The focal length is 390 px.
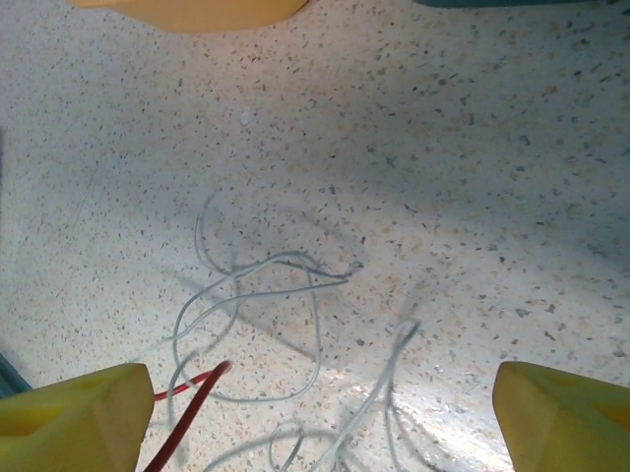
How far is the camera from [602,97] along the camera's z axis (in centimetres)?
13.2

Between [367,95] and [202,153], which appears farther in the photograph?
[202,153]

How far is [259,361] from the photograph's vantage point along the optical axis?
0.705 ft

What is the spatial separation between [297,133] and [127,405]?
0.495 feet

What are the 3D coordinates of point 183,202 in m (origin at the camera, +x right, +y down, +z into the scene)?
(-0.085, -0.024, 0.247)

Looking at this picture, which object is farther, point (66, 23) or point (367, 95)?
point (66, 23)

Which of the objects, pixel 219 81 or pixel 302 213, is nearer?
pixel 302 213

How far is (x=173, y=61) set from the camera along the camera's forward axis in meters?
0.25

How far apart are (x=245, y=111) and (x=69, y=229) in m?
0.21

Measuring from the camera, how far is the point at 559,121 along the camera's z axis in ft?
0.45

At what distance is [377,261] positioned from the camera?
177mm

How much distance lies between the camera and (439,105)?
16.1 cm

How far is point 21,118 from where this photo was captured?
0.37 m

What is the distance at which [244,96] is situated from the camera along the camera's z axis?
218mm

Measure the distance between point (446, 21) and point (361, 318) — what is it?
0.13 m

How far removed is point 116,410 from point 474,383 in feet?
0.43

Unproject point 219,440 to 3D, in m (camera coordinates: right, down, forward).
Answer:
(-0.059, 0.121, 0.232)
